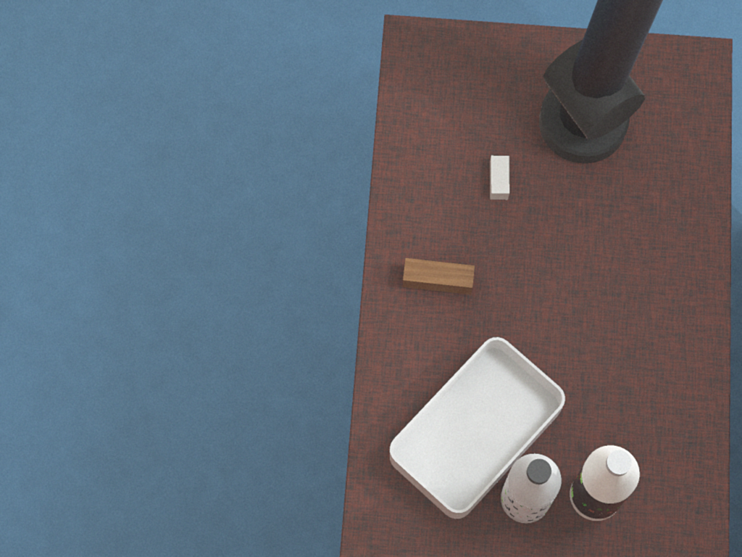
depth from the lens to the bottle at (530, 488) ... 2.00m
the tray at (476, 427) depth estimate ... 2.18m
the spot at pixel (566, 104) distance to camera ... 2.20m
